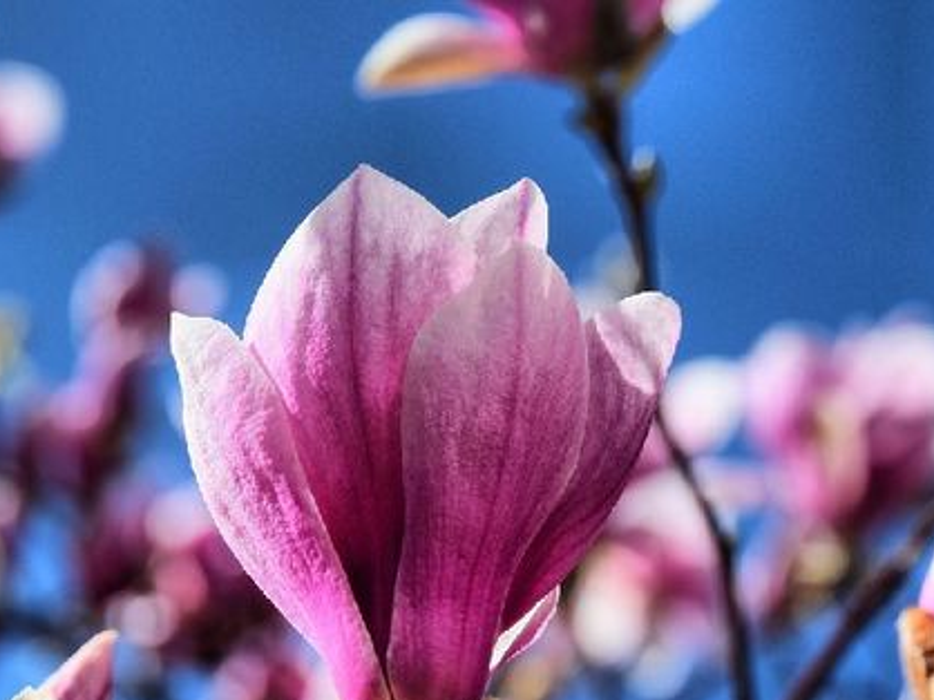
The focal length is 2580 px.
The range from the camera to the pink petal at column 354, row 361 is 38.1 cm.
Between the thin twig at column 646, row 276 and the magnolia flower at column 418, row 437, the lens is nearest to the magnolia flower.
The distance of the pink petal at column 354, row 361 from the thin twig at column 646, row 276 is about 20.5 cm.
